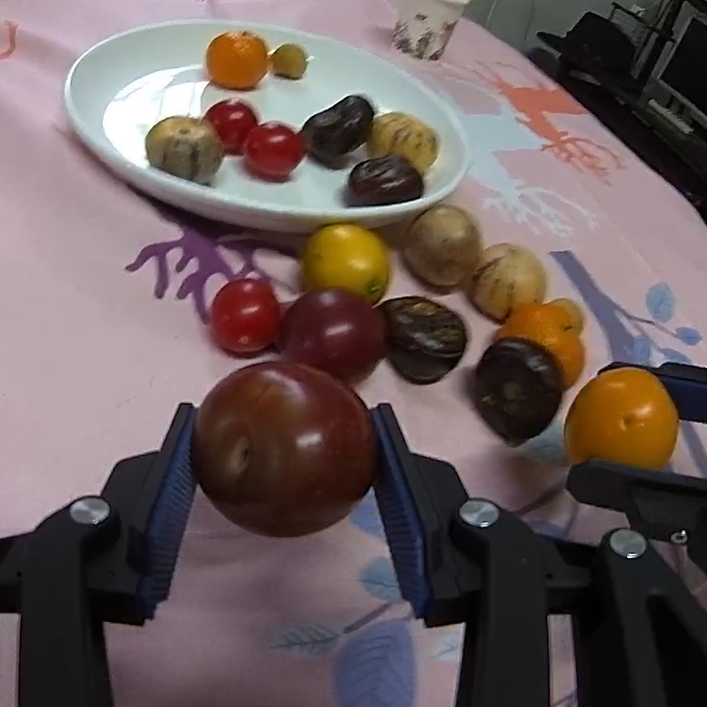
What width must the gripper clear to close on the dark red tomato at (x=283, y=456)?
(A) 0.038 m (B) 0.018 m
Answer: A
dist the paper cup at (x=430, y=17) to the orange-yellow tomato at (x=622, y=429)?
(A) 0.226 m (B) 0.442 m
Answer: B
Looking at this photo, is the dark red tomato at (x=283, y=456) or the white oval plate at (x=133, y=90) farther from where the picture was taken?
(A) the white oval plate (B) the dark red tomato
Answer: A
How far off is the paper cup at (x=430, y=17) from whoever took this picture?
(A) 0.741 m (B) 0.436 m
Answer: B
